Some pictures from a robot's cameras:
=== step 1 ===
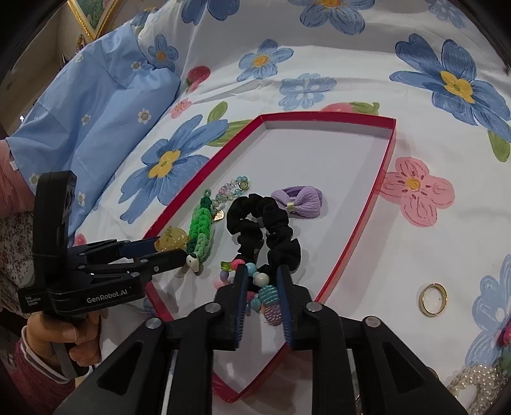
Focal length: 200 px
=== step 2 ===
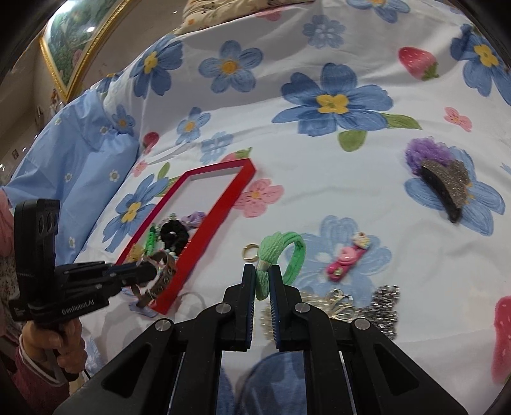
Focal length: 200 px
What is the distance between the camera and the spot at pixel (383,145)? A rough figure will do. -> It's 259 millimetres away.
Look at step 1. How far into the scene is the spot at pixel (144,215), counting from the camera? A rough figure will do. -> Somewhere near 278 millimetres.
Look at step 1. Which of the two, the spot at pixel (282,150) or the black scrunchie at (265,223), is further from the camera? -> The spot at pixel (282,150) is further away.
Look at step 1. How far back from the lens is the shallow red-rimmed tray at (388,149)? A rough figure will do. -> Around 140 millimetres.
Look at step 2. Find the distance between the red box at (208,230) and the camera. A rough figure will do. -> Approximately 272 millimetres.
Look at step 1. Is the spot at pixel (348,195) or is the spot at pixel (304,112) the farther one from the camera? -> Probably the spot at pixel (304,112).
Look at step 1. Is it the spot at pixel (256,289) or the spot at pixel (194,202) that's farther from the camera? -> The spot at pixel (194,202).
